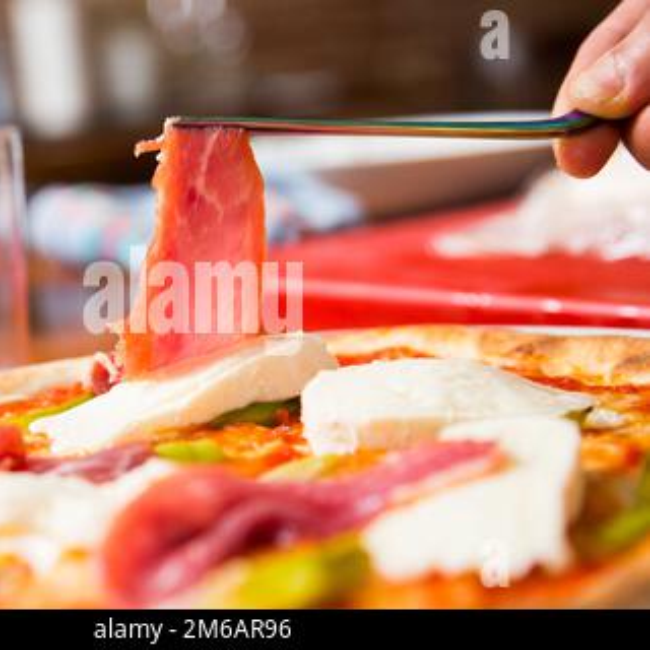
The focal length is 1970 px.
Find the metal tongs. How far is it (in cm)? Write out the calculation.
Pixel: (403, 126)
Opposite edges: (171, 122), (594, 122)
Apparent span = 594 - 171 = 423 px
Physical span ~ 11.2 cm
Distance from the camera = focal length * physical span / apparent span = 1970 * 11.2 / 423 = 52.2 cm
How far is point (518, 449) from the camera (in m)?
0.42
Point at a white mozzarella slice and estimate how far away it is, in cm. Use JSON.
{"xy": [3, 504], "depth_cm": 43.6}
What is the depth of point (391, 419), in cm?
45.8
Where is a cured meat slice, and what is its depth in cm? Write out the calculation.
Pixel: (261, 514)
Opposite edges: (102, 555), (496, 449)
Apparent span = sqrt((496 - 102)**2 + (555 - 449)**2) = 408 px
Physical span ~ 8.6 cm
Distance from the camera = focal length * physical span / apparent span = 1970 * 8.6 / 408 = 41.5 cm
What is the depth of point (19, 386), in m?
0.60
